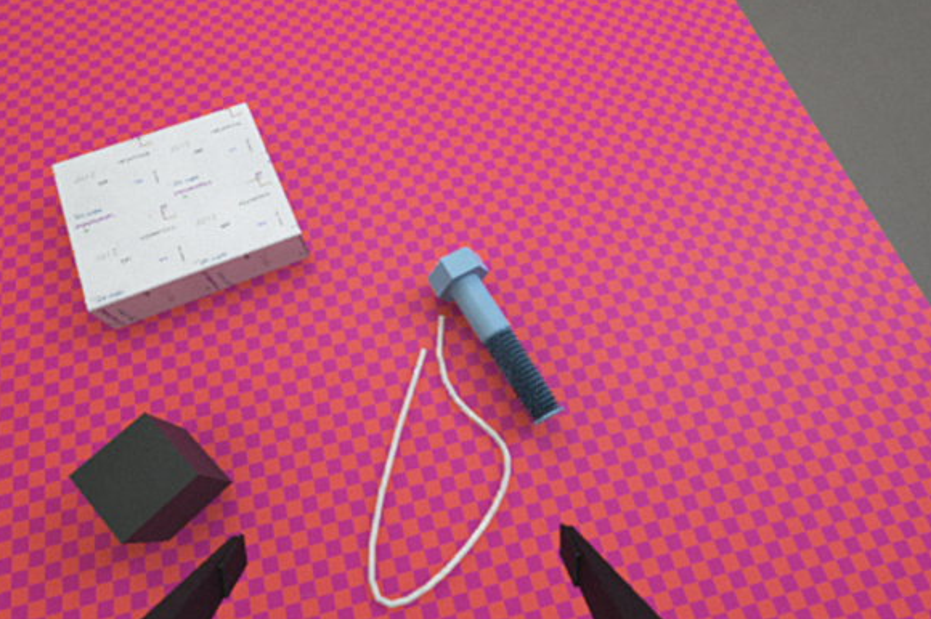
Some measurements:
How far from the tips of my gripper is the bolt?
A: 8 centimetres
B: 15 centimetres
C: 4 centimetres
B
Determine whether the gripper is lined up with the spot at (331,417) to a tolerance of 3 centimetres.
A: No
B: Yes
A
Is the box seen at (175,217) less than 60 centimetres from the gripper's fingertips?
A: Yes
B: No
A
